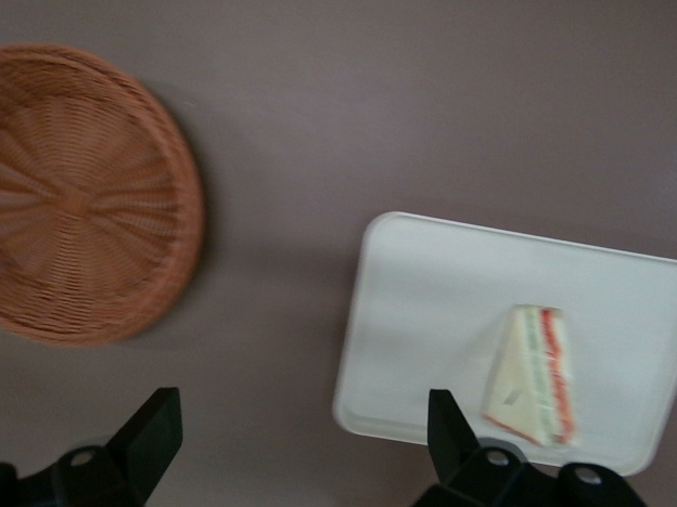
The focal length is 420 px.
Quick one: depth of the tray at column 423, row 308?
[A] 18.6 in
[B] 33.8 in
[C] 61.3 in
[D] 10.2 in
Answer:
A
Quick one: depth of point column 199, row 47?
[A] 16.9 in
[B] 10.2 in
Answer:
A
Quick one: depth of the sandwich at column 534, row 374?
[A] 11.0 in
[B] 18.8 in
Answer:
B
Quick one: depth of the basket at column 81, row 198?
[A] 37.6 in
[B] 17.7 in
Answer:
B
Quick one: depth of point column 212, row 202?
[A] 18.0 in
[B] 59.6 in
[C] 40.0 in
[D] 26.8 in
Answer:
A
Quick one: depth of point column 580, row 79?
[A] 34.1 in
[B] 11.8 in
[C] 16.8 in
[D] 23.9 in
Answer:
C
